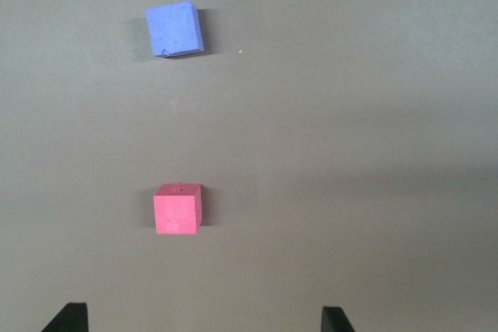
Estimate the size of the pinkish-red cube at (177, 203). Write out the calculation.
True span ≈ 7.6 cm
Edges: (177, 183), (177, 233)
Apparent span = 233 − 183 = 50 px
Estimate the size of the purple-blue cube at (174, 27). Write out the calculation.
True span ≈ 6.3 cm
Edges: (170, 4), (179, 55)
Apparent span = √((179 − 170)² + (55 − 4)²) = 52 px
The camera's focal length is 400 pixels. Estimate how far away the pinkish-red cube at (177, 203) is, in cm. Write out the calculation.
Distance from the camera = focal length × true span ÷ apparent span = 400 × 7.6 ÷ 50 = 60.8 cm
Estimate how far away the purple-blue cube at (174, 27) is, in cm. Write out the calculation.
Distance from the camera = focal length × true span ÷ apparent span = 400 × 6.3 ÷ 52 = 48.5 cm
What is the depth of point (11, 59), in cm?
58.4
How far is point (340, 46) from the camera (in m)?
0.553
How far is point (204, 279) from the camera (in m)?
0.659
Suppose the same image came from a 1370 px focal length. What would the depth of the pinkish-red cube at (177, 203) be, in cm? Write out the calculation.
Distance from the camera = focal length × true span ÷ apparent span = 1370 × 7.6 ÷ 50 = 208.2 cm
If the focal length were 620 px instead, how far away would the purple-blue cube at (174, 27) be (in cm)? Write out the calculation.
Distance from the camera = focal length × true span ÷ apparent span = 620 × 6.3 ÷ 52 = 75.1 cm
